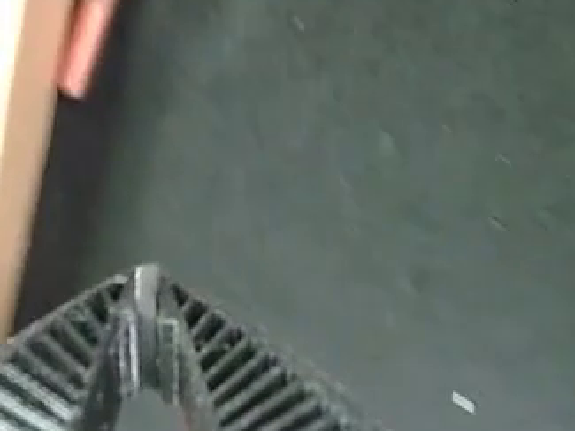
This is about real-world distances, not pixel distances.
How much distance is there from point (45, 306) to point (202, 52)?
0.299 ft

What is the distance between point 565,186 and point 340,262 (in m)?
0.062

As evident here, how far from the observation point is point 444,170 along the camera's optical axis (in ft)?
0.710

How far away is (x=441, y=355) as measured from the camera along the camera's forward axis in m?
0.231

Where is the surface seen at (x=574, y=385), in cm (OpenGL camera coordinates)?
(7.8, -4.6, -23.0)

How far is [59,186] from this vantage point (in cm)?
22.8

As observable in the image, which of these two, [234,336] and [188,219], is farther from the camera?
[188,219]

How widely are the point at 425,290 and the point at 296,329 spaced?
0.124ft

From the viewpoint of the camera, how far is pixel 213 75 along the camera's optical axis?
21.4cm

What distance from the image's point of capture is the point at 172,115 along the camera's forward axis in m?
0.219

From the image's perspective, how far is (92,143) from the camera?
0.732 feet

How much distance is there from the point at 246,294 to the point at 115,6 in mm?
89

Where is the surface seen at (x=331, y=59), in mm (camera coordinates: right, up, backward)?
(12, 41, -211)

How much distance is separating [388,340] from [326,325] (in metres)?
0.018

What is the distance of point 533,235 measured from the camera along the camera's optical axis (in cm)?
21.9

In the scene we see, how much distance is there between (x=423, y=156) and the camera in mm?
216

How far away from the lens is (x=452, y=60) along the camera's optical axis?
0.683 feet

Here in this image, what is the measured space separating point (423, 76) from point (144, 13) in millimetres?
76

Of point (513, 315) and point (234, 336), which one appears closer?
point (234, 336)

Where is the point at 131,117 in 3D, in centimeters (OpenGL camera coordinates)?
(-4.3, 2.7, -22.0)
